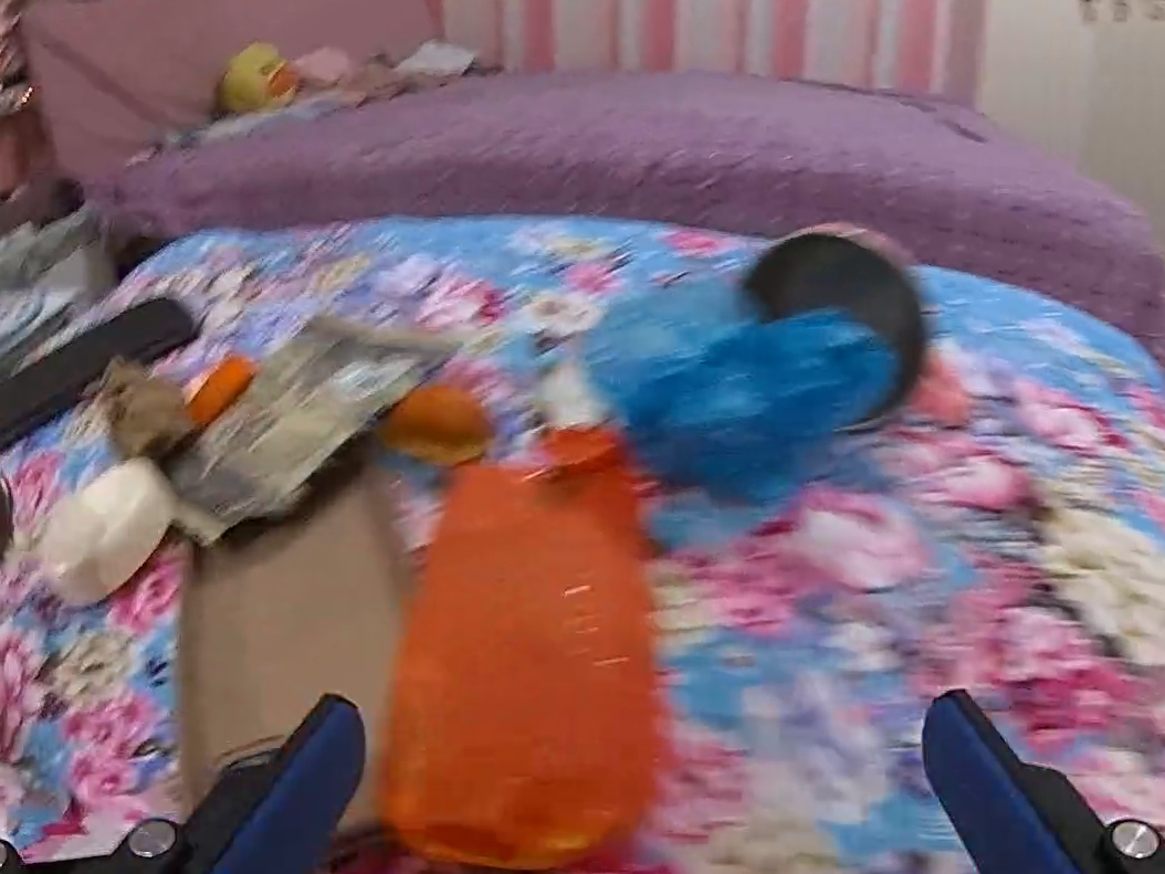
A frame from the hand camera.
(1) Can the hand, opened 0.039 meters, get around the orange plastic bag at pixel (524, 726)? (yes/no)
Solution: no
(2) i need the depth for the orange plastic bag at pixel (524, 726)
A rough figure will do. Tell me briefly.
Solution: Roughly 0.14 meters.
